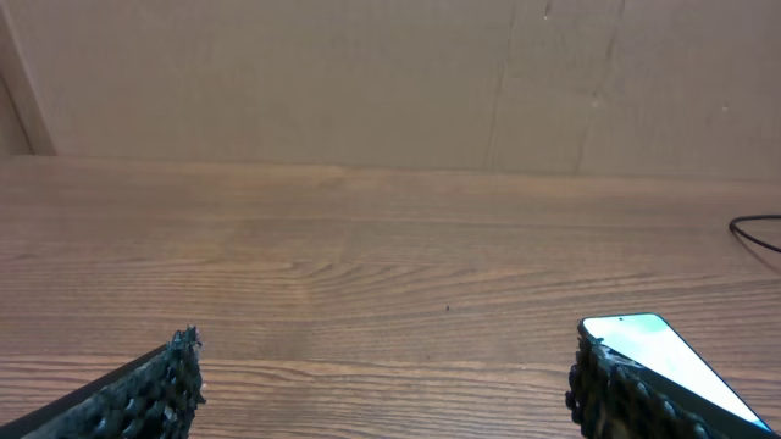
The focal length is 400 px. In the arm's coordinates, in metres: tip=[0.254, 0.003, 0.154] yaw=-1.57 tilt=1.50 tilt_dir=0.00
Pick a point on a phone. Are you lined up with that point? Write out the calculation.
Phone: pixel (665, 351)
Where the gripper would land if lowered straight down: below the picture
Gap right in the picture ≈ 0.226 m
Gap up in the picture ≈ 0.150 m
Picture right, in the arm's axes = (cos(yaw), sin(yaw)) = (cos(-1.57), sin(-1.57)) = (0.001, -1.000)
Picture up, in the arm's axes = (-sin(yaw), cos(yaw)) = (1.000, 0.001)
Move = gap right × picture right + gap up × picture up = 0.226 × (0.001, -1.000) + 0.150 × (1.000, 0.001) = (0.150, -0.226) m
New position = tip + move = (0.254, 0.003) + (0.150, -0.226) = (0.404, -0.223) m
Length of the move = √(0.150² + (-0.226)²) = 0.271 m
Lined up (within 0.02 m)? 0.271 ≥ 0.02, so no
